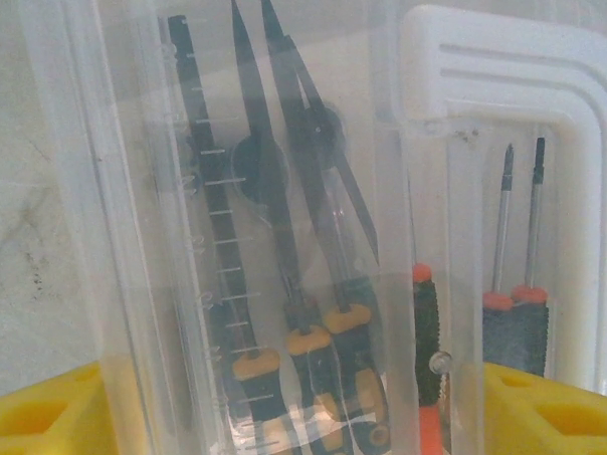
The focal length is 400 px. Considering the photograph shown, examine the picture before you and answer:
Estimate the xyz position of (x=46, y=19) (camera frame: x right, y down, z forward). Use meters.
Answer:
(-0.105, -0.085, 0.160)

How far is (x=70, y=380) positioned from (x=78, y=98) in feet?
0.436

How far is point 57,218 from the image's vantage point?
0.171 m

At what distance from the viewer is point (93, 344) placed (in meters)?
0.182

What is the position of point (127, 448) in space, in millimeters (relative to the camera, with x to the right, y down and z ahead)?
(-31, 39, 68)

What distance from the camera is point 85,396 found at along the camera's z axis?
6.6cm

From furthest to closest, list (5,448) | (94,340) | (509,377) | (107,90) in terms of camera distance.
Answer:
(94,340) → (107,90) → (509,377) → (5,448)

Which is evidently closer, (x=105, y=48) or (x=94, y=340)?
(x=105, y=48)

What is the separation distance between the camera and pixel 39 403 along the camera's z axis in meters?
0.066

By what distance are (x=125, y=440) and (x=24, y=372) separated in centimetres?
14.7

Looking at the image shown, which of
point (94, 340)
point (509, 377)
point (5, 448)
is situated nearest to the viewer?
point (5, 448)

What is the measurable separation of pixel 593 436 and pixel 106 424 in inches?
3.07

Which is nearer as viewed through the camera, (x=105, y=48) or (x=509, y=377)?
(x=509, y=377)

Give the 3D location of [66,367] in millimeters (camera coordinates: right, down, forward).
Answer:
(-110, 65, 180)

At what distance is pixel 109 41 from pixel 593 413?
0.627 ft

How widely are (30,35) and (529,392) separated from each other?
0.206 metres

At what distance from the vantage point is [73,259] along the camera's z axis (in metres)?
0.175

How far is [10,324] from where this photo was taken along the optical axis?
17.1 cm

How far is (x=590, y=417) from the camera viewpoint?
6.4 centimetres

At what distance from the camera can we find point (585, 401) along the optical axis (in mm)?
69

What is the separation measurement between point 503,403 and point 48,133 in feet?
0.613

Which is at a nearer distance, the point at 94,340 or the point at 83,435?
the point at 83,435

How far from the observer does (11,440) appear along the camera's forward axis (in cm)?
5.6
